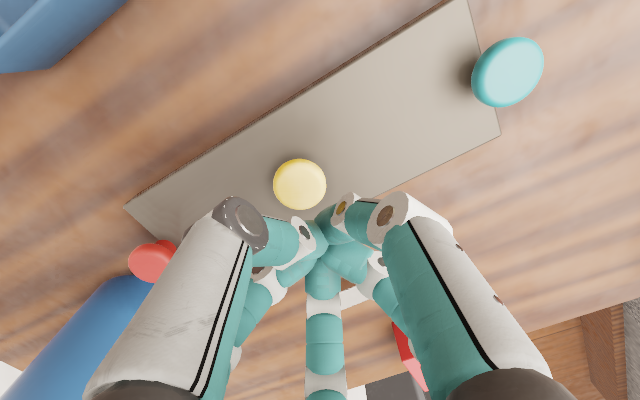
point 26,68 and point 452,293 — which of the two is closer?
point 452,293

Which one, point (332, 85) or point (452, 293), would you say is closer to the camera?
point (452, 293)

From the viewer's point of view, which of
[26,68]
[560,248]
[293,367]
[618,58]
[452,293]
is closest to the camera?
[452,293]

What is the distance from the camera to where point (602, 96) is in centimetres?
19.0

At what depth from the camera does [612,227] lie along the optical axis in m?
0.24

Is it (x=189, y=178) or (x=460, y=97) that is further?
(x=189, y=178)

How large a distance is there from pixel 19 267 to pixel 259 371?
0.890 feet

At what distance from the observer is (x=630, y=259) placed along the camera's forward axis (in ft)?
0.87

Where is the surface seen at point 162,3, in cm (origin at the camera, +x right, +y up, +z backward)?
(-9.2, 11.5, -16.1)

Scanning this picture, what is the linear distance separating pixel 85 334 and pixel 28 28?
0.20 metres

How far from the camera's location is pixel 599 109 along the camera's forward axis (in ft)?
0.64

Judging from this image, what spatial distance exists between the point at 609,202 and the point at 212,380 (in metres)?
0.32

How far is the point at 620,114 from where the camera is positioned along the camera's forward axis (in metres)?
0.20

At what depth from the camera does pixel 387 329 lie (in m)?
0.31

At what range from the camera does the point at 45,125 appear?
19.4cm

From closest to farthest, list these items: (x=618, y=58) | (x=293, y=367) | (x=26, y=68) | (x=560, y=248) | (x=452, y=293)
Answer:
(x=452, y=293) → (x=26, y=68) → (x=618, y=58) → (x=560, y=248) → (x=293, y=367)

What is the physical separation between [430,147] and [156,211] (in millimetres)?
203

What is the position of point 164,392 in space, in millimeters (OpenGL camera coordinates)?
(-22, -27, -38)

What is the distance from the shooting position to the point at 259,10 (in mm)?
163

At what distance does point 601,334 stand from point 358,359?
1.97m

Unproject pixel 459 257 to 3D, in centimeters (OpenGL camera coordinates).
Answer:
(3.0, -1.2, -5.9)

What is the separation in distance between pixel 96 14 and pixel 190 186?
10.7cm

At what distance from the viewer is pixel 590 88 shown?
0.616 feet
